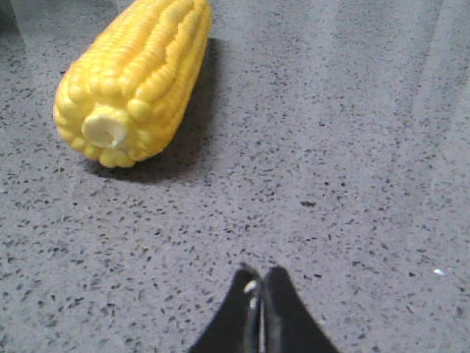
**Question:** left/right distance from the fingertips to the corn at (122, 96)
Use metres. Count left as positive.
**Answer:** 0.05

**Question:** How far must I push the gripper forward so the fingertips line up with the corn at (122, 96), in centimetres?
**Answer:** 8

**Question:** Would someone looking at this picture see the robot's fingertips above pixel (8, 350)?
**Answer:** yes

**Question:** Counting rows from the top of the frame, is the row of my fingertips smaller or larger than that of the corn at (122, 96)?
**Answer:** larger

